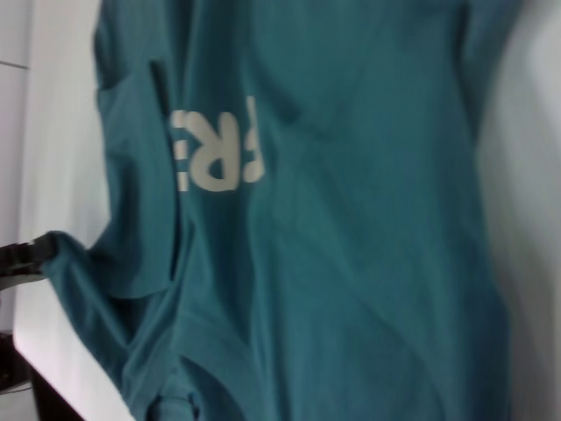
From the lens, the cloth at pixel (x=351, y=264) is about 250 mm away.
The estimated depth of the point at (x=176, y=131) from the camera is 367 mm.
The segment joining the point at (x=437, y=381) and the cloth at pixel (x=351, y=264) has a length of 64 mm.
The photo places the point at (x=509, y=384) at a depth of 199 mm.
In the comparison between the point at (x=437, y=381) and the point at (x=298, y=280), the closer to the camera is the point at (x=437, y=381).
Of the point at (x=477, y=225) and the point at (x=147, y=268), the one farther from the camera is the point at (x=147, y=268).
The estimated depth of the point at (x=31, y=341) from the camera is 708 mm.
